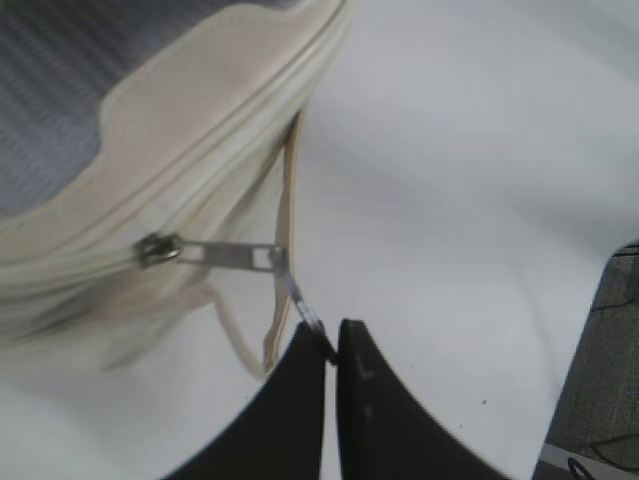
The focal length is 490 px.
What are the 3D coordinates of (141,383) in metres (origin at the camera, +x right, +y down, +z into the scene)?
(-0.078, 0.070, 0.218)

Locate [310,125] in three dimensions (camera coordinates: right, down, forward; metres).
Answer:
(-0.006, -0.058, 0.293)

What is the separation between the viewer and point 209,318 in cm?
23.5

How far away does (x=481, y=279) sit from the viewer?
0.28 meters

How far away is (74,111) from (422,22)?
0.29m

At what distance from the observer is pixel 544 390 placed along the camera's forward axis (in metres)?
0.26

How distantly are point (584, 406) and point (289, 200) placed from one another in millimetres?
1146

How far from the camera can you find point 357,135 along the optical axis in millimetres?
298

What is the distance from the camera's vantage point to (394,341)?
0.25 metres

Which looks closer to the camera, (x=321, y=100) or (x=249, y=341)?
(x=249, y=341)

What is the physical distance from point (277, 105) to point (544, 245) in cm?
22.0

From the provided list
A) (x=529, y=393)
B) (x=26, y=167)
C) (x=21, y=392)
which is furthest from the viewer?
(x=529, y=393)

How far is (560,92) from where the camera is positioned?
0.35 m

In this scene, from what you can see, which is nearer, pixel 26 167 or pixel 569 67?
pixel 26 167

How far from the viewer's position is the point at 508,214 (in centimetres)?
29.8

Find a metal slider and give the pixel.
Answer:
[160, 248]

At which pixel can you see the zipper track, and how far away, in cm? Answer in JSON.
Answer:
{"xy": [74, 267], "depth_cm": 11.5}

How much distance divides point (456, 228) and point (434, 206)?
0.70 inches

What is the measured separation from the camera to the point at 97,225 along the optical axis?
4.60 inches
